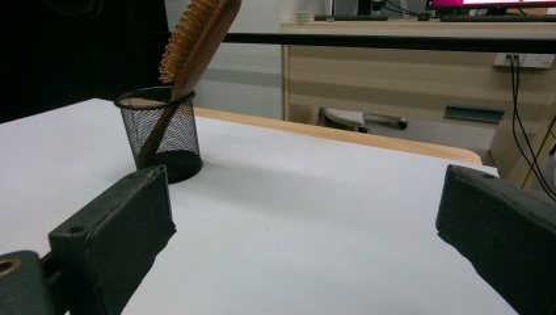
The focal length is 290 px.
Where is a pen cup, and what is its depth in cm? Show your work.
Pixel: (159, 121)
Edges: (128, 139), (196, 130)
Apparent size = √((196 − 128)² + (139 − 130)²) = 69 px
Real size ≈ 7.7 cm
Distance = focal length × real size / apparent size = 290 × 7.7 / 69 = 32.4 cm
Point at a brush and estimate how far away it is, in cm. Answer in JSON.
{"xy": [207, 19], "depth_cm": 27.0}
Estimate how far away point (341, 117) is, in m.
1.974
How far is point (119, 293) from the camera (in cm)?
6.7
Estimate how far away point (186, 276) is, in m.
0.225
